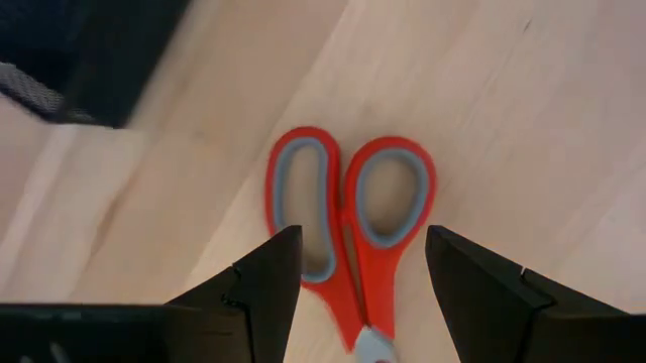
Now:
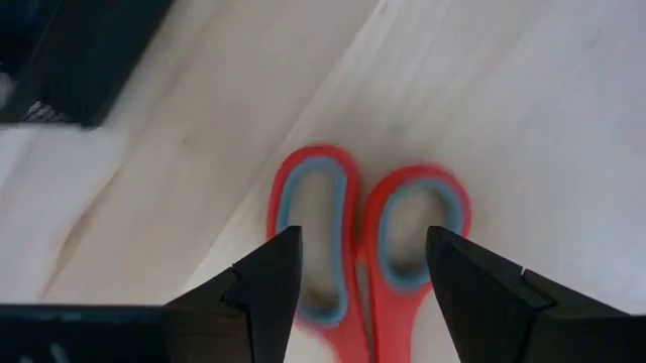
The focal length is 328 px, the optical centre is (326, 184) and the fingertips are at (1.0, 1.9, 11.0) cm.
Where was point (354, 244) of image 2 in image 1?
[338, 209]
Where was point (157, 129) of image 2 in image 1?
[171, 126]
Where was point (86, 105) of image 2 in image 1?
[114, 108]
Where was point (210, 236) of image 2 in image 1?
[218, 214]
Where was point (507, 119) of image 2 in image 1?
[463, 98]
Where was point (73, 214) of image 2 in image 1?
[105, 203]
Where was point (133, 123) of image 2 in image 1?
[151, 123]
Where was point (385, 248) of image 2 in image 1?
[364, 211]
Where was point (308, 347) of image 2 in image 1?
[304, 302]
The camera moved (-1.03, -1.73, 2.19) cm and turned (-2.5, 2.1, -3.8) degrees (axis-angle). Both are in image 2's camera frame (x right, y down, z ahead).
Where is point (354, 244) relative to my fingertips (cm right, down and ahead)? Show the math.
Match in image 1: (338, 209)
Lens distortion: small
Without the rotation = (338, 209) rotated by (2.5, -2.1, 3.8) degrees = (325, 195)
Parallax in y = 195 − 244 = -49 px
Pixels from centre = 195 − 184 = 11 px
Depth = (focal length × move down − pixels from centre × move ahead) / parallax = (328 × (-1.73) − 11 × 2.19) / (-49) = (-567.44 − 24.09) / (-49) = -591.53 / (-49) = 12.1 cm
Right of the camera = (x − centre x) × depth / focal length = (354 − 326) × 12.1 / 328 = 1.0 cm
Down from the camera = (y − centre y) × depth / focal length = (244 − 184) × 12.1 / 328 = 2.2 cm
From the fingertips = (right, down, depth) − fingertips = (1.0, 2.2, 12.1) − (1.0, 1.9, 11.0) = (0.0, 0.3, 1.1) cm
Is that point where the fingertips would close? maybe
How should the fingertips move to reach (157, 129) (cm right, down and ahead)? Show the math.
Match in image 1: (171, 126)
Lens distortion: small
Without the rotation = (171, 126) rotated by (2.5, -2.1, 3.8) degrees = (159, 99)
Parallax in y = 99 − 129 = -30 px
Pixels from centre = 99 − 184 = -85 px
Depth = (focal length × move down − pixels from centre × move ahead) / parallax = (328 × (-1.73) − (-85) × 2.19) / (-30) = (-567.44 − (-186.15)) / (-30) = -381.29 / (-30) = 12.7 cm
Right of the camera = (x − centre x) × depth / focal length = (157 − 326) × 12.7 / 328 = -6.5 cm
Down from the camera = (y − centre y) × depth / focal length = (129 − 184) × 12.7 / 328 = -2.1 cm
From the fingertips = (right, down, depth) − fingertips = (-6.5, -2.1, 12.7) − (1.0, 1.9, 11.0) = (-7.5, -4.0, 1.7) cm
Is that point where the fingertips would close? no
